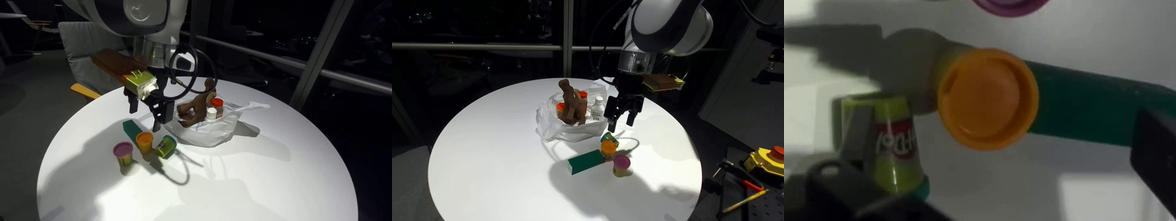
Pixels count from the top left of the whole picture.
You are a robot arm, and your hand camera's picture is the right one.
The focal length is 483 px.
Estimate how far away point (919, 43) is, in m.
0.283
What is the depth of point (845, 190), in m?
0.107
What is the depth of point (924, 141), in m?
0.297
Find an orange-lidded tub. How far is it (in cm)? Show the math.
Position in the image: (988, 100)
Opposite edges: (936, 99), (1039, 99)
Size in pixels = 1039 - 936 = 103 px
Real size ~ 5.2 cm
Depth = focal length * real size / size in pixels = 483 * 5.2 / 103 = 24.4 cm
